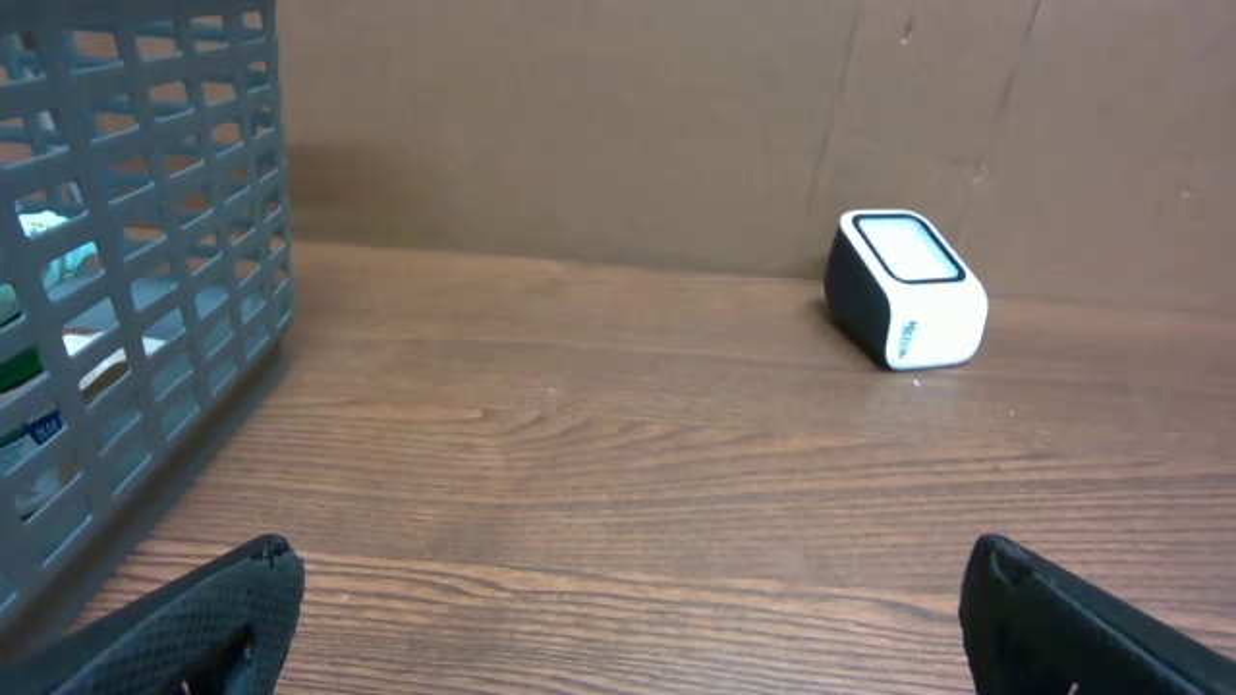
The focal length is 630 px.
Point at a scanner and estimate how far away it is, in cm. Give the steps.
Position in the image: (906, 290)
Endpoints: (825, 290), (983, 290)
Span in pixels = 983 - 825 = 158 px
Real span ≈ 12.0 cm
Depth = focal length · real span / span in pixels = 630 · 12.0 / 158 = 47.8 cm
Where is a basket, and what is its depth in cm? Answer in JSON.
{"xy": [157, 290], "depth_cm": 26.6}
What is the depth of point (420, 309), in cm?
51.5
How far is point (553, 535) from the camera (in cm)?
31.8
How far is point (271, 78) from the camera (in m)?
0.328
